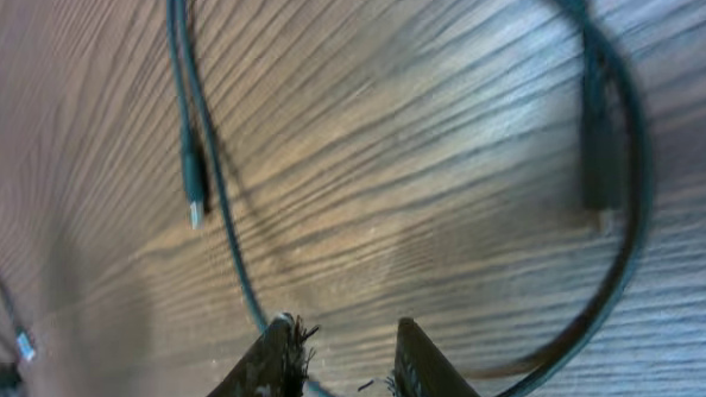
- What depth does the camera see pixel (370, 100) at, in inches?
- 5.4 inches
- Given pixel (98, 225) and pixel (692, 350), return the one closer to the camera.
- pixel (692, 350)
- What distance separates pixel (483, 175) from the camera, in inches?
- 4.8 inches
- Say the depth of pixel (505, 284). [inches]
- 5.0 inches
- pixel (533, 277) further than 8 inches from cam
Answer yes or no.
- no
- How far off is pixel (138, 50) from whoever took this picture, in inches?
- 8.0 inches
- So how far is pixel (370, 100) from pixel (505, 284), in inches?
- 3.1 inches
